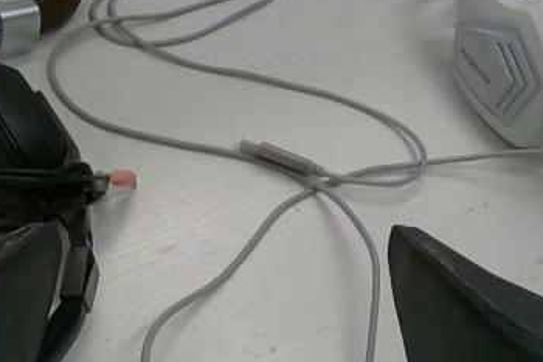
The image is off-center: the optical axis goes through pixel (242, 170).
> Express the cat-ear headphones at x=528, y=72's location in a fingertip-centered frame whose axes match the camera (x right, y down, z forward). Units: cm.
19.6, -8.2, 25.5
